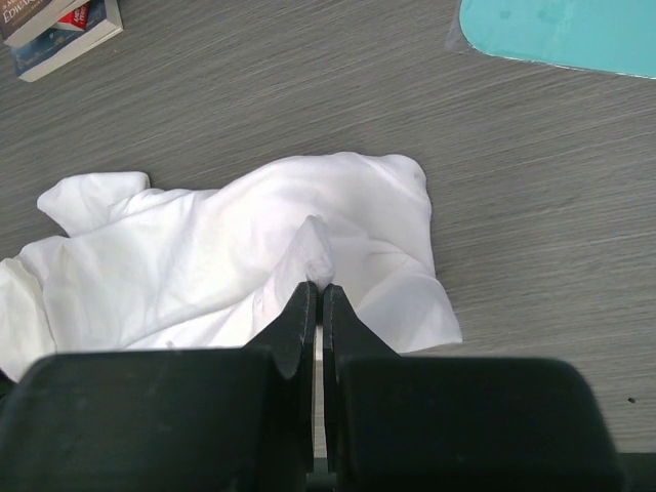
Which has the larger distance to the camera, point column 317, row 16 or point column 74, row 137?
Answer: Point column 74, row 137.
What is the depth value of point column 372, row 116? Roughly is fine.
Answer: 0.34 meters.
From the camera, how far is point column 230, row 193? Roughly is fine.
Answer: 0.34 meters.
